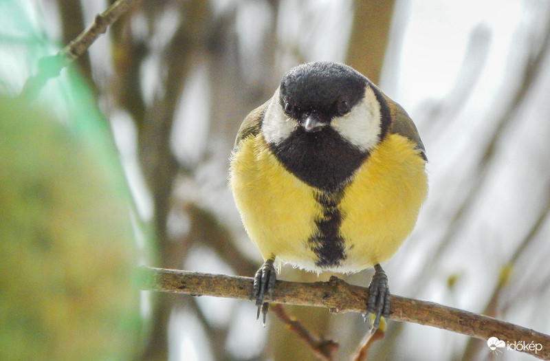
Input: Compare point (234, 119) with the bird seen at (328, 179): which one is closer to the camera?
Output: The bird seen at (328, 179)
Input: What is the true 3D distance from the bird seen at (328, 179) to point (183, 95)? Round it.
Output: Approximately 10 centimeters
Input: please estimate depth for point (491, 161)
Round it.
Output: Approximately 34 centimeters
Input: Please tell me the depth of point (162, 205) as seen from the camera. Round it.
Output: Approximately 33 centimeters
Input: How distant is point (234, 119) from point (491, 161)? Round it.
Output: Approximately 11 centimeters
Input: How far away from the viewer does point (183, 95) sit? Round it.
Output: Approximately 35 centimeters
